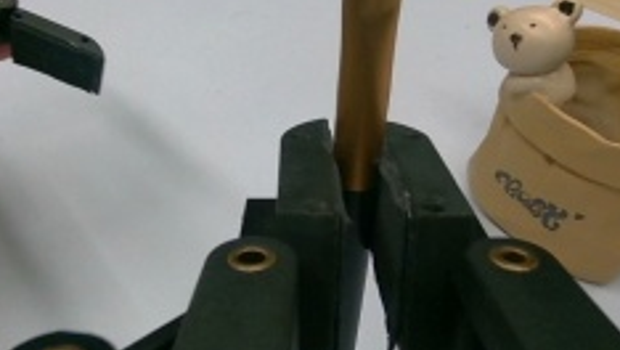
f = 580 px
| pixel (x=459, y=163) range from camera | 29.2 centimetres |
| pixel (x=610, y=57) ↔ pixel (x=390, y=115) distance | 11.8 centimetres |
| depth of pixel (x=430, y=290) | 7.6 centimetres |
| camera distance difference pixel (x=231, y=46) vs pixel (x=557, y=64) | 17.9 centimetres |
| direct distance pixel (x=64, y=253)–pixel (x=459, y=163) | 19.6 centimetres |
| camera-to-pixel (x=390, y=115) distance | 32.2 centimetres |
